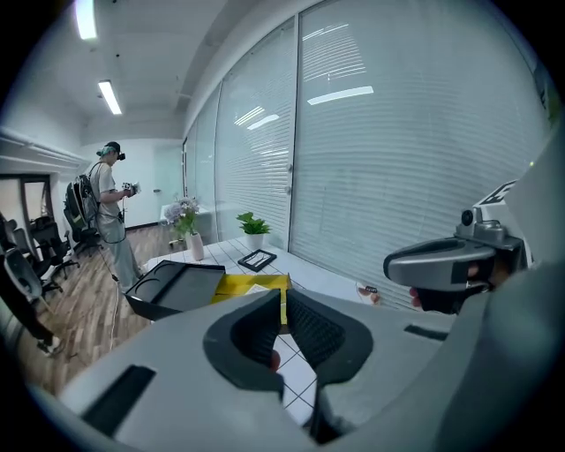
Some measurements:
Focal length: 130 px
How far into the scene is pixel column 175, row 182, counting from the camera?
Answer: roughly 113.7 in
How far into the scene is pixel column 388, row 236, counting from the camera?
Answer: roughly 15.3 in
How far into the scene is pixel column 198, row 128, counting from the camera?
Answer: roughly 67.3 in
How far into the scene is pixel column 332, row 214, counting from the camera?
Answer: roughly 20.8 in
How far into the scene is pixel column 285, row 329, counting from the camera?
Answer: roughly 10.6 in
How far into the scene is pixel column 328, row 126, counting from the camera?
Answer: roughly 17.9 in
